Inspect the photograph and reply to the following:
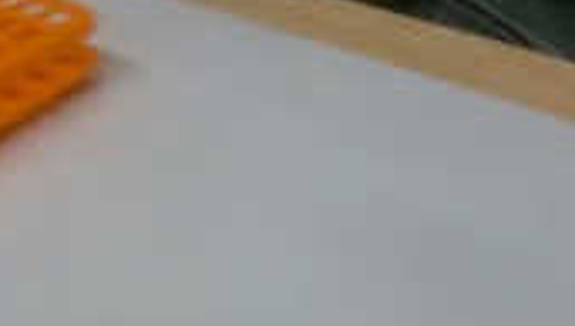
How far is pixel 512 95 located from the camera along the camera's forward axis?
1.549 feet

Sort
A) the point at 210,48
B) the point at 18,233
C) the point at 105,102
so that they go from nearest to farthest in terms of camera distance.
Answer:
the point at 18,233, the point at 105,102, the point at 210,48

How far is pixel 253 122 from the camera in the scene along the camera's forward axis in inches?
16.74

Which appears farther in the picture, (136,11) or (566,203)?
(136,11)

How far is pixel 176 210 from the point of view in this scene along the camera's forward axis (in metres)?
0.368

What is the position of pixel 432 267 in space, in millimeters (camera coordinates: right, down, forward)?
(65, 47, 333)

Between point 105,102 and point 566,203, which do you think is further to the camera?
point 105,102

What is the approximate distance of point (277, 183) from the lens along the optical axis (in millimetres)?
382

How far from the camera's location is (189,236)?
1.154ft

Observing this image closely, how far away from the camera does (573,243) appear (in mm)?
342

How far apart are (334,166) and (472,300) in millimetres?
109

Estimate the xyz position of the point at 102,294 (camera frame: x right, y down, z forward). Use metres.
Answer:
(-0.084, 0.060, 0.324)

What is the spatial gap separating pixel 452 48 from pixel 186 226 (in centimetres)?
25.6

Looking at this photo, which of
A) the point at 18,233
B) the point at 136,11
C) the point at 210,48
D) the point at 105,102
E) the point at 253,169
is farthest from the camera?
the point at 136,11

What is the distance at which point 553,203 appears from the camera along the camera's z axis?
364 millimetres

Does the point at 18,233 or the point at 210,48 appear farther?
the point at 210,48

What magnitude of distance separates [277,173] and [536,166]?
0.134 metres

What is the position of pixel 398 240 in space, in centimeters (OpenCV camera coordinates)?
(5.2, 3.7, 34.7)

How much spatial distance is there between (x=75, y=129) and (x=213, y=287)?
0.504ft

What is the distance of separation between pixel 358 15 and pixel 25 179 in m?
0.287

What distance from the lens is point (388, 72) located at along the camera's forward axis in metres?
0.463

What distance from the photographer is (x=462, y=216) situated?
0.358 m

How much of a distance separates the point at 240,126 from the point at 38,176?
116 millimetres
